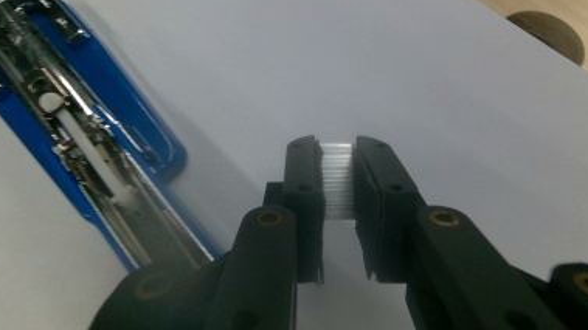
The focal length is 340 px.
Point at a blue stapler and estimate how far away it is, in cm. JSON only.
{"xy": [53, 82], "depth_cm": 13.6}
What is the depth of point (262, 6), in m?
0.184
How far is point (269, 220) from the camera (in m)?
0.069
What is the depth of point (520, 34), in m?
0.171
